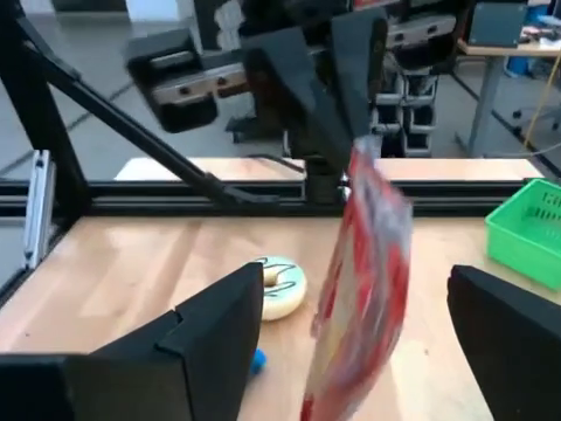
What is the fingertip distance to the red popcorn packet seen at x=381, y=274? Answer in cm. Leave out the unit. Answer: 0.8
